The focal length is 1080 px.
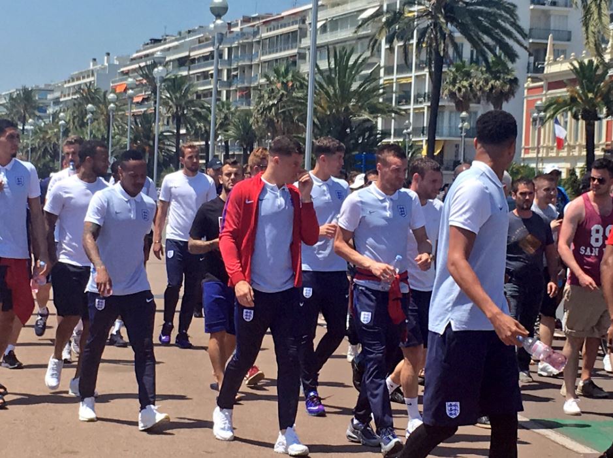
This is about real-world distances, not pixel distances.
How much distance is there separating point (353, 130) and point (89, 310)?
4664 cm

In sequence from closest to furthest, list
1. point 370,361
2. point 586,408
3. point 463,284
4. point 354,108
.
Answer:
point 463,284
point 370,361
point 586,408
point 354,108

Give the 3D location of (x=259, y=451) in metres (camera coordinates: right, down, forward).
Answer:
(-0.30, 1.42, 6.94)

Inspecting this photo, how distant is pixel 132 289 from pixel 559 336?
769 cm

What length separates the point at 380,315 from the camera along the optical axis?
23.7 ft

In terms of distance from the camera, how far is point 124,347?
11430 mm

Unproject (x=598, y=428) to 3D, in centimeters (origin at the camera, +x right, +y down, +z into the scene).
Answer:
(223, 152, 825)

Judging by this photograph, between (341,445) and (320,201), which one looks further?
(320,201)

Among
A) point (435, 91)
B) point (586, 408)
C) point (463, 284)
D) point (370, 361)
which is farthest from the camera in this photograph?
point (435, 91)

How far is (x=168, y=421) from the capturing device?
7484 millimetres

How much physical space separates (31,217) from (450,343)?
4453 mm

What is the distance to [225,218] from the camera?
281 inches

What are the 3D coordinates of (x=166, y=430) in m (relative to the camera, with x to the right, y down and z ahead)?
(-0.97, 1.39, 7.45)

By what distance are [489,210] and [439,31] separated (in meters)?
33.3

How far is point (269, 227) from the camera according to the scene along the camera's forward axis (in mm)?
7082

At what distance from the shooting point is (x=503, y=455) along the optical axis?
17.2 feet

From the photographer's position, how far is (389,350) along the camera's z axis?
290 inches

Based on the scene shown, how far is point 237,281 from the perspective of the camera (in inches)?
269

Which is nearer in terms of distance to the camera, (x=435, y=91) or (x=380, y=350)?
(x=380, y=350)

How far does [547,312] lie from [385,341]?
14.0 feet

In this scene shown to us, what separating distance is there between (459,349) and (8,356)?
5.83m

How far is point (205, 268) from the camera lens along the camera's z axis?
8.73 metres
